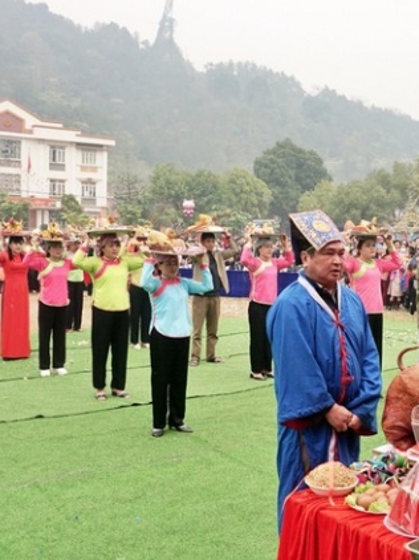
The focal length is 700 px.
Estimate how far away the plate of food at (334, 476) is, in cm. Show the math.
Opposite edges: (303, 480), (358, 480)
True span ≈ 21.4 cm
Apparent span = 358 − 303 = 55 px
Distance from the camera = focal length × true span ÷ apparent span = 700 × 21.4 ÷ 55 = 272.4 cm
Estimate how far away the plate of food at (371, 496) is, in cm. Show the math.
Opposite edges: (345, 497), (394, 499)
True span ≈ 18.0 cm
Apparent span = √((394 − 345)² + (499 − 497)²) = 49 px
Distance from the camera = focal length × true span ÷ apparent span = 700 × 18.0 ÷ 49 = 257.1 cm
